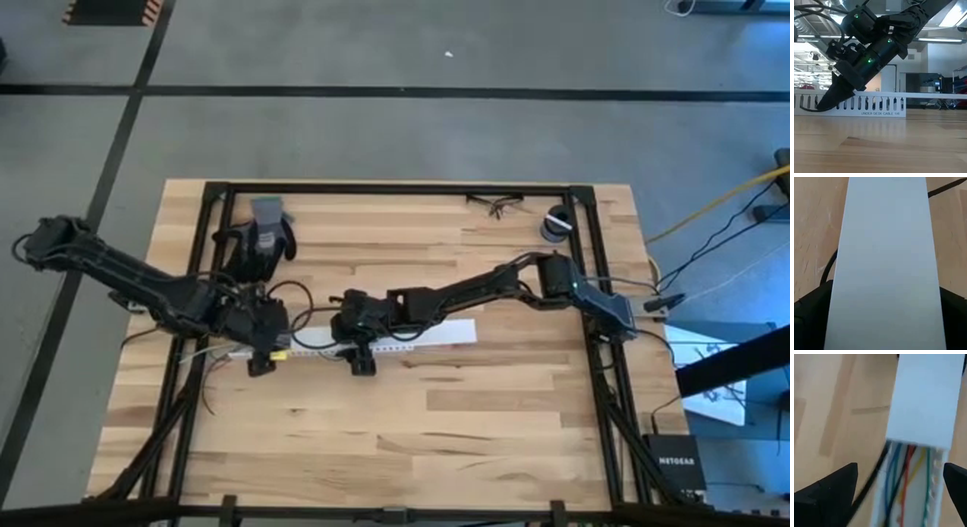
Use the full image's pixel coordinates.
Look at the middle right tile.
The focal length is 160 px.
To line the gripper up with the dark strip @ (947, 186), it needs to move 7.8 centimeters to the right.
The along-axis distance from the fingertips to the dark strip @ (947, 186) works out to 8.7 centimeters.
